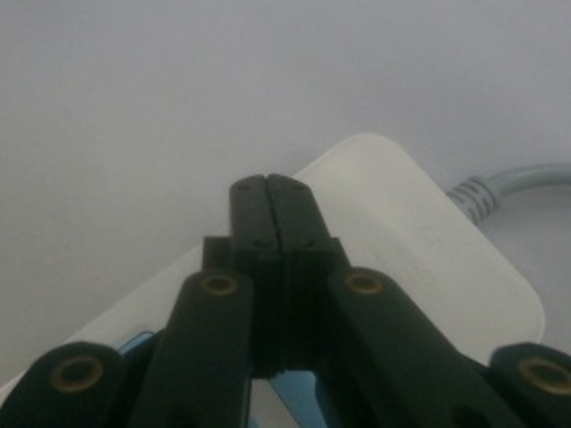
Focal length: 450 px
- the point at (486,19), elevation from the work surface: 0 centimeters
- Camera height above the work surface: 15 centimeters
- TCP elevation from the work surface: 4 centimeters
